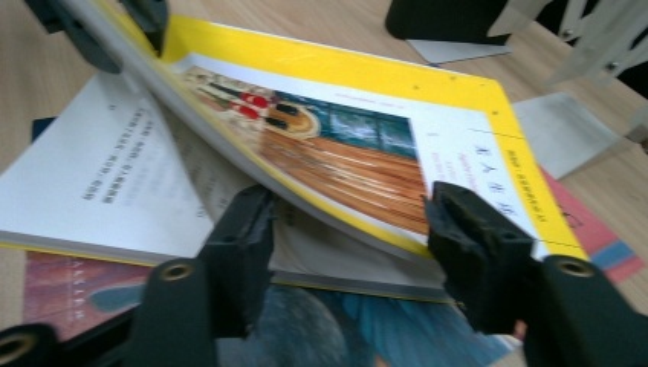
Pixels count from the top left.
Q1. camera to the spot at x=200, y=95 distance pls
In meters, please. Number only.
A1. 0.154

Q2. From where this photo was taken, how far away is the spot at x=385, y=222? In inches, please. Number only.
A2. 4.4

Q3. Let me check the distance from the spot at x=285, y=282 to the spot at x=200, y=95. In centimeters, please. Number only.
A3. 9.4

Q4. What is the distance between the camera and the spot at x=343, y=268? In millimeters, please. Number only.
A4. 124

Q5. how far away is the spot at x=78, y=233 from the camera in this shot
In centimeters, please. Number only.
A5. 11.0

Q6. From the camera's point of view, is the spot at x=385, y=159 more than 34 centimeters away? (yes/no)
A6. No

